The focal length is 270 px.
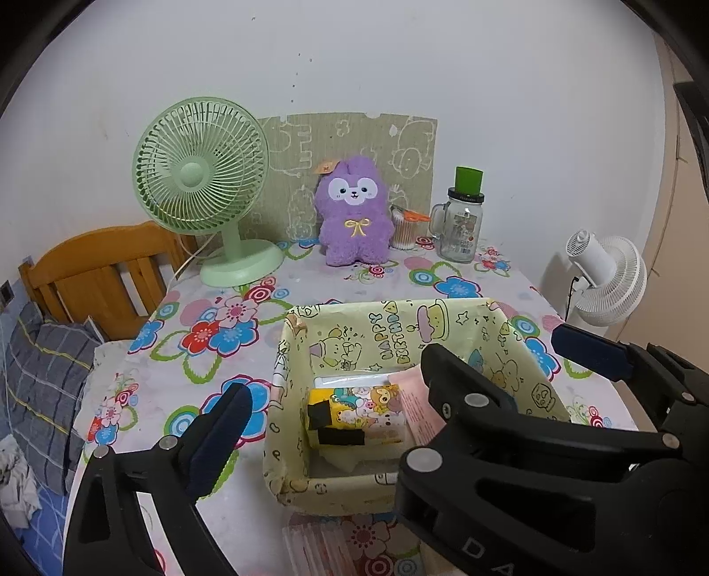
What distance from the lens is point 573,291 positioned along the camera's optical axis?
0.58 m

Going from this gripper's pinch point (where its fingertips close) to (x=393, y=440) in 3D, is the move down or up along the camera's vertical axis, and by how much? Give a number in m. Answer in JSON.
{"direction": "down", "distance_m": 0.061}

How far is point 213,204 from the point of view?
1.077 ft

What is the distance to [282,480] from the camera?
0.370 ft

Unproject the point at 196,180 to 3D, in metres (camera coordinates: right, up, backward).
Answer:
(-0.216, 0.173, -0.289)

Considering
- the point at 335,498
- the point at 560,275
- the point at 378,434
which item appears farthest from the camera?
the point at 560,275

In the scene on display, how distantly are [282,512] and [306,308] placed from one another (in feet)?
0.58

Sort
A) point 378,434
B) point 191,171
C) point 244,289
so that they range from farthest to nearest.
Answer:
point 244,289 → point 191,171 → point 378,434

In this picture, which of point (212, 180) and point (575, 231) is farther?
point (575, 231)

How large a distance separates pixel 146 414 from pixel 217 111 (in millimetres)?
388

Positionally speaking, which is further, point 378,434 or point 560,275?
point 560,275

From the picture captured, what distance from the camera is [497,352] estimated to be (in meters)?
0.22

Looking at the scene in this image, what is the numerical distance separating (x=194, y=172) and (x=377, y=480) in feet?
1.27

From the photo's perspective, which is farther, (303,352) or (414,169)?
(414,169)

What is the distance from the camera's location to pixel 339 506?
126 millimetres

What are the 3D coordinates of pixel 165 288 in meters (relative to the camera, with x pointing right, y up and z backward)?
(-0.527, 0.059, -0.616)

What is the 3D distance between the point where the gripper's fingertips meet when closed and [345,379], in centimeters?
14.7

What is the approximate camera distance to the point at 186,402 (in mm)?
252

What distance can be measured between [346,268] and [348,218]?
9.0 centimetres

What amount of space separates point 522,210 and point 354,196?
470 mm

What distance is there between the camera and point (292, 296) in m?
0.42

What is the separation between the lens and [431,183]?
55.0 centimetres

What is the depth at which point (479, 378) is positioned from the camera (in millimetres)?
80

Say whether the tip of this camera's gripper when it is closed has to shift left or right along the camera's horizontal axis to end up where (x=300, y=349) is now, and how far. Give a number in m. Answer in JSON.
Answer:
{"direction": "left", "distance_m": 0.048}

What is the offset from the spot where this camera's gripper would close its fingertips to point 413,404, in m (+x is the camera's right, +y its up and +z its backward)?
(0.048, -0.045, -0.086)

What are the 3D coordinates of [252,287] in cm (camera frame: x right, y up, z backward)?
(-17.9, 3.8, -44.3)

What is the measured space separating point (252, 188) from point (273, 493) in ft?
1.24
